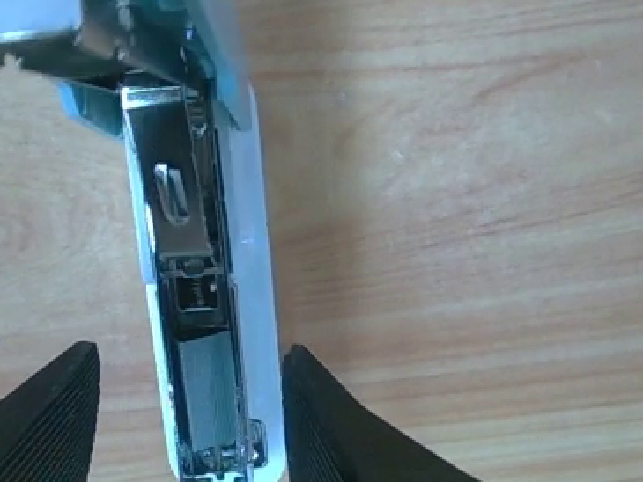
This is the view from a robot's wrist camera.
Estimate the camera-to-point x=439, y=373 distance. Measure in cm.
18.9
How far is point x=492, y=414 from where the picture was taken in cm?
19.1
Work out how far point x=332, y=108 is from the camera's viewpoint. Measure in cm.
17.2
